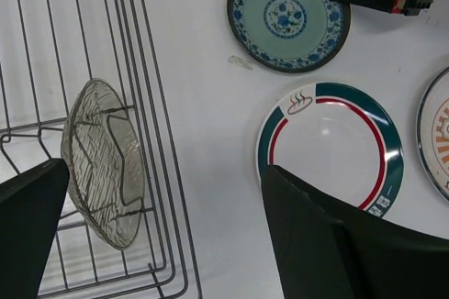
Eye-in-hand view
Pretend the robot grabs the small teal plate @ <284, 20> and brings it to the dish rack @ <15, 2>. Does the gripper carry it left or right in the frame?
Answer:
Left
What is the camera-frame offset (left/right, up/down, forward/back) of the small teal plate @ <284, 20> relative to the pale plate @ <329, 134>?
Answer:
Left by 2.0 inches, up by 5.4 inches, forward by 0.4 inches
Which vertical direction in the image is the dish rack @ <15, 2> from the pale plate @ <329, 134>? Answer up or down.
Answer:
Up
